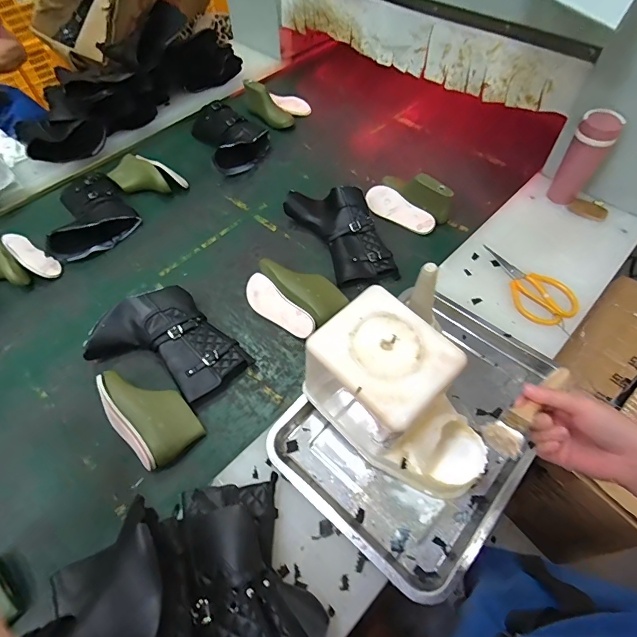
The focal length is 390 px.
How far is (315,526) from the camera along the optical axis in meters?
0.510

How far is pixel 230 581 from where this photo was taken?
1.265 ft

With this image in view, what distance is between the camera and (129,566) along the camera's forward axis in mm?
351

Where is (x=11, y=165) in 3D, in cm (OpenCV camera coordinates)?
(-75.6, -37.6, 97.0)

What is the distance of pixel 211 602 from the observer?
0.382m

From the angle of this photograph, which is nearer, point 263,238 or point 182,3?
point 263,238

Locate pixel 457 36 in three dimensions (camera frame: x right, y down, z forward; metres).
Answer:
(0.299, -0.607, 0.849)

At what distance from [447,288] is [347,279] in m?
0.186

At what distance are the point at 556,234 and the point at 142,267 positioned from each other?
2.787ft

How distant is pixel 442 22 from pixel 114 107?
82.9 centimetres

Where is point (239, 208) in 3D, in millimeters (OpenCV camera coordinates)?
(-187, -259, 930)

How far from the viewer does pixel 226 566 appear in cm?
39.5

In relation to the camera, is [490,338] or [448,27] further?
[448,27]

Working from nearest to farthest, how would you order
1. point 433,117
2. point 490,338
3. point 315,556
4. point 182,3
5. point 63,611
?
point 63,611
point 315,556
point 490,338
point 433,117
point 182,3

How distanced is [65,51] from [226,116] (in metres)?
0.685

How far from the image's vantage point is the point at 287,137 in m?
1.069

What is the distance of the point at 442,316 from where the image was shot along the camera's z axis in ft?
2.206

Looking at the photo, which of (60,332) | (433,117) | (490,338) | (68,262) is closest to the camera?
(490,338)

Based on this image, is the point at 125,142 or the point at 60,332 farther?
the point at 125,142

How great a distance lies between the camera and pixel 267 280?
745 mm

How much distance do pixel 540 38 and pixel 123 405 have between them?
968 millimetres

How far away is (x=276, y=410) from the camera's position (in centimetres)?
64.4

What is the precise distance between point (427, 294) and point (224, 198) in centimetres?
62.1
